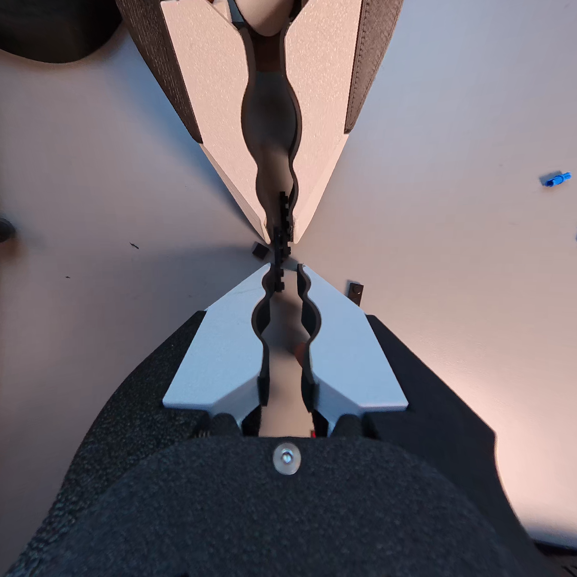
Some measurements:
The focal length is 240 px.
the plates near [281, 249] → the spot at [0, 334] length: 0.183 metres.
the spot at [311, 138] → the spot at [483, 255] length: 0.136 metres.
the spot at [329, 229] → the spot at [461, 132] length: 0.109 metres.
the spot at [316, 193] → the spot at [518, 436] length: 0.197 metres.
the plates near [281, 249] depth from viewpoint: 0.153 metres.
sensor-to-spot at [518, 436] distance: 0.154 metres.
